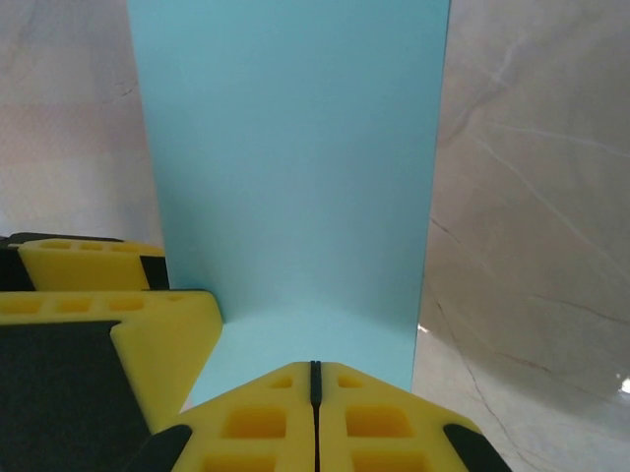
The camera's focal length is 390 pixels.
[request] From pixel column 565, row 95, how far is pixel column 609, row 188, in cm? Digits only.
[reply] 1.8
[request] Can you tell how far pixel column 609, row 188 is from the camera, in cm? Digits only.
[reply] 6.9
[request] Tell me the distance from the viewpoint to pixel column 562, row 117. Answer in cm. Digits only.
[reply] 7.0
[request] Given pixel column 65, row 176 and pixel column 249, row 226, return the one farther from the camera.
[reply] pixel column 65, row 176
